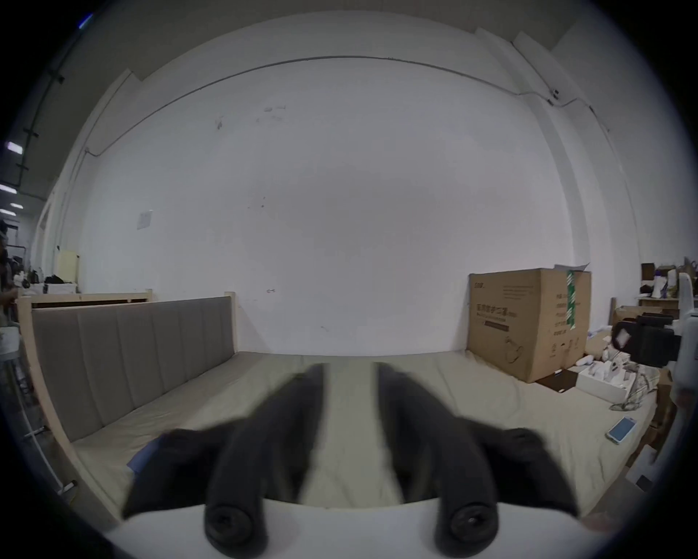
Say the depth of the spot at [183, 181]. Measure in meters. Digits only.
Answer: 1.22
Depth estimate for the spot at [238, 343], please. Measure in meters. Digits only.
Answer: 1.19
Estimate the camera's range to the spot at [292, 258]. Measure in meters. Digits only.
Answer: 1.21
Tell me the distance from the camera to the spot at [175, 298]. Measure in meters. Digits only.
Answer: 1.19
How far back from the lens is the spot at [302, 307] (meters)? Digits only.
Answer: 1.20
